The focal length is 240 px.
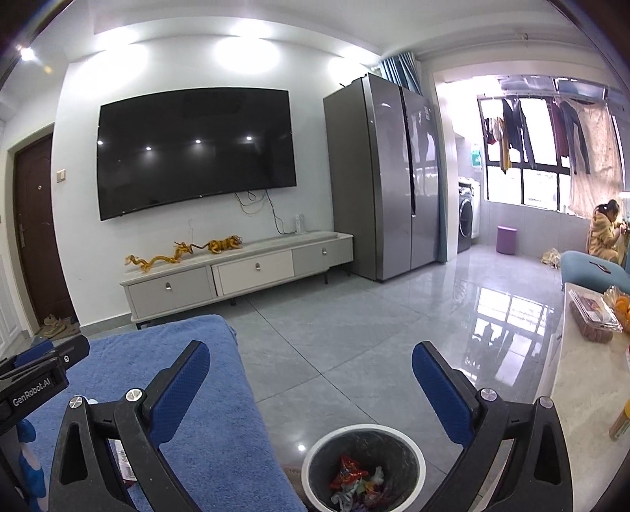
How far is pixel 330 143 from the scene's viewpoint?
79.94 inches

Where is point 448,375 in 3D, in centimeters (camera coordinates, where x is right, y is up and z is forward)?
(5.6, -4.1, 8.1)

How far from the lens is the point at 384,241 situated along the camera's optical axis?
72.78 inches

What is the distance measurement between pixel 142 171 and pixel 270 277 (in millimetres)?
1246

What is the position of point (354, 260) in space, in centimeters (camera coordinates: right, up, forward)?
(39.2, 12.4, 217.5)

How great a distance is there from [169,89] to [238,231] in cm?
137.4

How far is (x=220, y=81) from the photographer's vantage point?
141.6 centimetres

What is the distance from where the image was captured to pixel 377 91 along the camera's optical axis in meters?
1.480

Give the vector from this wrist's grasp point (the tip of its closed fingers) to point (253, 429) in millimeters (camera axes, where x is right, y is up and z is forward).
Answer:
(-79, -173, 145)

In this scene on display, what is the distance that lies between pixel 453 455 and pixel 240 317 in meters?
1.444

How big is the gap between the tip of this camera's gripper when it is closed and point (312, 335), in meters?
1.239

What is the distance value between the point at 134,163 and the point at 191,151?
1.444ft

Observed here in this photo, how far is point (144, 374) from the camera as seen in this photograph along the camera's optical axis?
1.195 feet

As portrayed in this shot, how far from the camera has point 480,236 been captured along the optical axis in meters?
3.081

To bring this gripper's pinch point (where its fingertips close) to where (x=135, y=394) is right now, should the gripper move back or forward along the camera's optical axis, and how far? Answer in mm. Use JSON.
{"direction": "back", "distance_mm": 66}

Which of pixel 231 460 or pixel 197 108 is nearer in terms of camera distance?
pixel 231 460

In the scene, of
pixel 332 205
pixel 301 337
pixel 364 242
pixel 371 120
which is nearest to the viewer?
pixel 301 337

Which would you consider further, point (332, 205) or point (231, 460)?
point (332, 205)

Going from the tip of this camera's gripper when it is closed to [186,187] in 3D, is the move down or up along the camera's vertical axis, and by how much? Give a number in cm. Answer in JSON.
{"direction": "up", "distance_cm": 65.9}

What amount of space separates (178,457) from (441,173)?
9.025ft

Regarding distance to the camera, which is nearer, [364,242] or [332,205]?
[364,242]

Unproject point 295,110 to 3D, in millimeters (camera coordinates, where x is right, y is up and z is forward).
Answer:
(-142, 1482, 1818)

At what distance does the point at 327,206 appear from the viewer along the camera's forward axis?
223.3cm

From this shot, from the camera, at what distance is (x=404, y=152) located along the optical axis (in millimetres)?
1761

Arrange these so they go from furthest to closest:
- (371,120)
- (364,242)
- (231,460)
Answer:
(364,242)
(371,120)
(231,460)

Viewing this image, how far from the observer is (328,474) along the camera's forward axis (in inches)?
17.40

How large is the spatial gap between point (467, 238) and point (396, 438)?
314.3 centimetres
